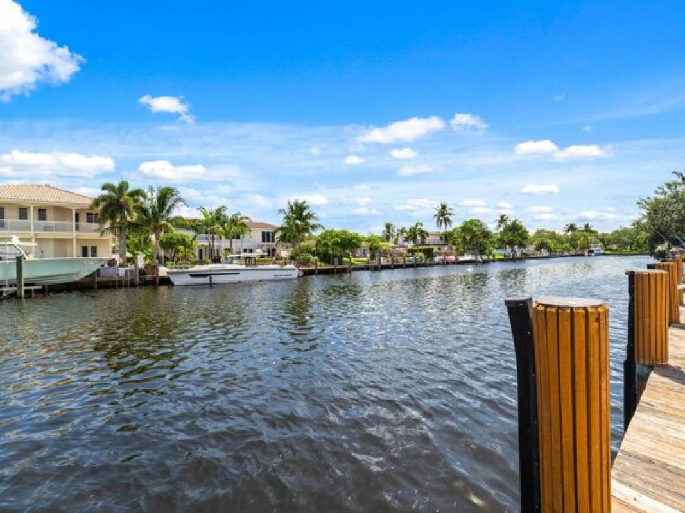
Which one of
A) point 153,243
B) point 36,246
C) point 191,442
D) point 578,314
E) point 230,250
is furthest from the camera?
point 230,250

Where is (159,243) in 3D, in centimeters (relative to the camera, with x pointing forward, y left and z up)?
(4980, 2346, 157)

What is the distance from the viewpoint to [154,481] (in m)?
5.57

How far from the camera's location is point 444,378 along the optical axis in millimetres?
9781

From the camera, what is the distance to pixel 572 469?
100 inches

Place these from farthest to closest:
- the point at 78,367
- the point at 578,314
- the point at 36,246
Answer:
the point at 36,246 > the point at 78,367 > the point at 578,314

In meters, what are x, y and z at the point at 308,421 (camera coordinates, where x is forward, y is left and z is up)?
(7.45, 0.65, -3.16)

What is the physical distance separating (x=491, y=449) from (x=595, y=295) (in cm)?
2681

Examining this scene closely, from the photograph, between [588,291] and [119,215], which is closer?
[588,291]

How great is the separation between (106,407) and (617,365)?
12494mm

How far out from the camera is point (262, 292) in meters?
32.7

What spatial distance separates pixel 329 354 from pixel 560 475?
10.1 metres

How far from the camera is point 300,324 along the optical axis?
18.0 metres

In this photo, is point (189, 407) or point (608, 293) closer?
point (189, 407)

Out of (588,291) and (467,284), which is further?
(467,284)

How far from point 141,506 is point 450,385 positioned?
672 centimetres

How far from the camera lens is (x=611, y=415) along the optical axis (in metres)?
7.62

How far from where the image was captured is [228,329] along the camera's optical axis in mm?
16702

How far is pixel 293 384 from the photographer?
9.60 metres

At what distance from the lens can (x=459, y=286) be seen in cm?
3576

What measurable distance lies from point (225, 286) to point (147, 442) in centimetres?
3252

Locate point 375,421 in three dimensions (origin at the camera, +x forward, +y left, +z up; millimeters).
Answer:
(7405, -615, -3132)

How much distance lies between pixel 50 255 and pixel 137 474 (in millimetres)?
41944
